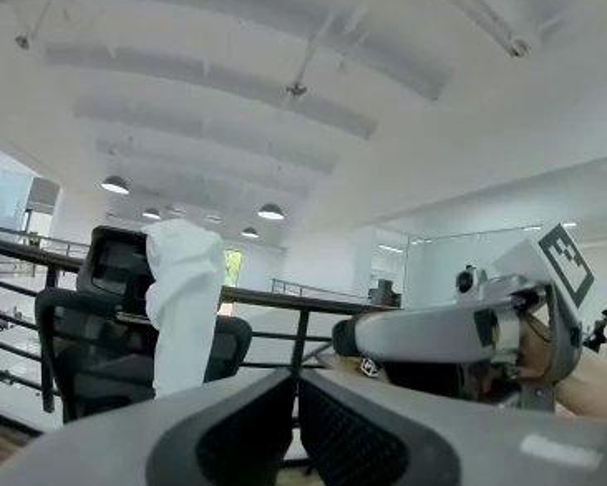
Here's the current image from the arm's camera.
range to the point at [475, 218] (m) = 3.64
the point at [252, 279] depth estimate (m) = 6.10
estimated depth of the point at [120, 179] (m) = 3.79
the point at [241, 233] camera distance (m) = 6.25
